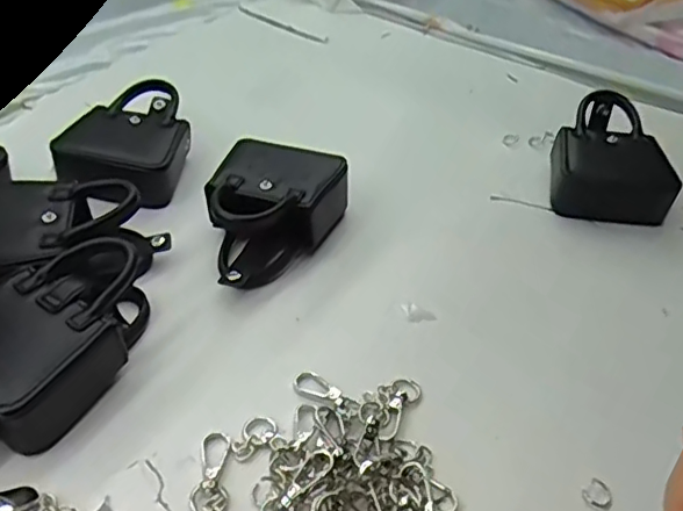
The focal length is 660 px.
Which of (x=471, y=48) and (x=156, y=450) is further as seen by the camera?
(x=471, y=48)

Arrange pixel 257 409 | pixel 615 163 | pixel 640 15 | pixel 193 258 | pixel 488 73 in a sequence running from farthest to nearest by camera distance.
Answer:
pixel 640 15
pixel 488 73
pixel 615 163
pixel 193 258
pixel 257 409

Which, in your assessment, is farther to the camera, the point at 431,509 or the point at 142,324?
the point at 142,324

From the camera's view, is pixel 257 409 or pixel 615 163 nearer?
pixel 257 409

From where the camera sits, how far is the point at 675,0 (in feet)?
2.098

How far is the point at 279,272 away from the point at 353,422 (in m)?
0.112

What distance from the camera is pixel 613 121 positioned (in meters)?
0.480

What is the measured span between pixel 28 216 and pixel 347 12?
42.8cm

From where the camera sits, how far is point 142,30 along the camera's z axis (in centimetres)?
61.3

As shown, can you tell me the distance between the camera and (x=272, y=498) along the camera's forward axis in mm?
280

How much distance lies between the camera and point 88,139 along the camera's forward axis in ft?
1.379

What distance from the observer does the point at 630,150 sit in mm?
449

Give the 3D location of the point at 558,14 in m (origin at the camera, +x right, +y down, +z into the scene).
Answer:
(0.234, -0.261, 0.712)

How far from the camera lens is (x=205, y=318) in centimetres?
35.9

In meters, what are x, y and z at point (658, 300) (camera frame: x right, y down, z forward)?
(0.222, 0.031, 0.462)

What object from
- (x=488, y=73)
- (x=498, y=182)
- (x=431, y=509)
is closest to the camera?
(x=431, y=509)

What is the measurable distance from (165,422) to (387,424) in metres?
0.104

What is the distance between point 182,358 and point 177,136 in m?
0.166

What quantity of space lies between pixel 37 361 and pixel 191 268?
0.376ft

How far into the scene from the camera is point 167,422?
30.9cm

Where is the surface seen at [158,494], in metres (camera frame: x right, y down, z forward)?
(-0.079, 0.103, 0.282)

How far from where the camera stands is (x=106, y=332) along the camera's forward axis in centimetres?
30.6

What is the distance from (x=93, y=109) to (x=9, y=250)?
0.147m
